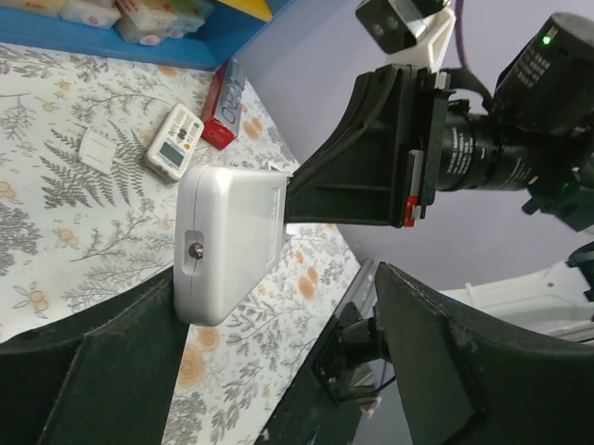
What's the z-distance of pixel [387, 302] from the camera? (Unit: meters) Looks like 0.133 m.
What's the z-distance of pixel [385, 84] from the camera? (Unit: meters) Looks like 0.216 m.
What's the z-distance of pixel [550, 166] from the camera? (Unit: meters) Looks like 0.264 m.
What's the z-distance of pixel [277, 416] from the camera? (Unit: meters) Looks like 0.414 m.
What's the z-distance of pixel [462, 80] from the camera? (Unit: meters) Looks like 0.237 m.
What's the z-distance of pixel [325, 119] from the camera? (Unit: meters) Looks like 0.770 m.
